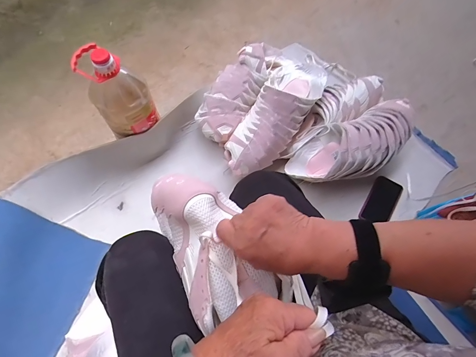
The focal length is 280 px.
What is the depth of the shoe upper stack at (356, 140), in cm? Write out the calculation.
Edges: (285, 173), (412, 118)
Actual span across the line of sight ≈ 40.4 cm
Span in the image = √((412 − 285)² + (173 − 118)²) = 138 px
Distance = focal length × actual span ÷ span in the image = 280 × 40.4 ÷ 138 = 82.0 cm
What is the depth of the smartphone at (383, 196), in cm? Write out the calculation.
Edges: (391, 180), (371, 222)
Actual span across the line of sight ≈ 14.7 cm
Span in the image = √((391 − 371)² + (222 − 180)²) = 47 px
Distance = focal length × actual span ÷ span in the image = 280 × 14.7 ÷ 47 = 87.6 cm
